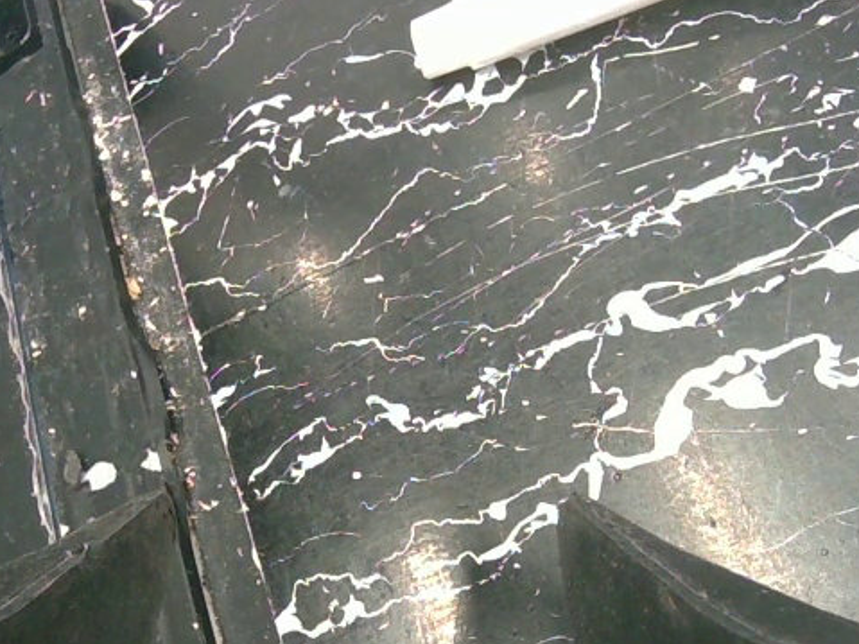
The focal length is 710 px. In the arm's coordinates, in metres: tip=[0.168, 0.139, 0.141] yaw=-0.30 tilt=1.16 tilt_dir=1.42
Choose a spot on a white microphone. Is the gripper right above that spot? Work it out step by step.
White microphone: at (547, 17)
Spot straight below the gripper: (475, 556)
Gap right in the image ≈ 0.043 m
Gap up in the image ≈ 0.215 m
Image right, in the arm's axes = (cos(yaw), sin(yaw)) = (cos(-0.30), sin(-0.30)) = (0.955, -0.296)
Image up, in the arm's axes = (-sin(yaw), cos(yaw)) = (0.296, 0.955)
Move = gap right × image right + gap up × image up = 0.043 × (0.955, -0.296) + 0.215 × (0.296, 0.955) = (0.105, 0.193) m
Target = tip + move = (0.168, 0.139) + (0.105, 0.193) = (0.273, 0.332) m
Distance to move = √(0.105² + 0.193²) = 0.220 m
Lined up (within 0.02 m)? 0.220 ≥ 0.02, so no
